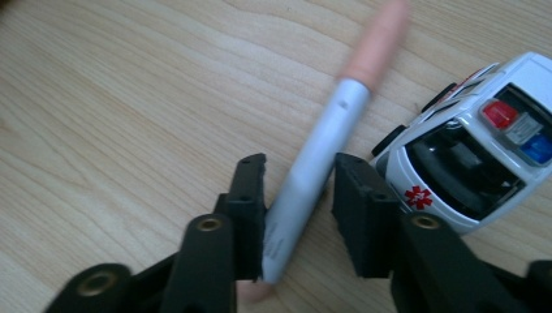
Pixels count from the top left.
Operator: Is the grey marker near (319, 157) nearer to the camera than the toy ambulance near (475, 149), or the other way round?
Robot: toy ambulance
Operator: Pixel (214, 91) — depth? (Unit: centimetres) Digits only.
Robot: 12.7
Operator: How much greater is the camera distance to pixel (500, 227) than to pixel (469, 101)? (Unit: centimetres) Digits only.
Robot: 2.7
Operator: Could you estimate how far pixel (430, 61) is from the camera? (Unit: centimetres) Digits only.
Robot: 12.8
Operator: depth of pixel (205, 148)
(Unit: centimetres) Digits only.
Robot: 12.1
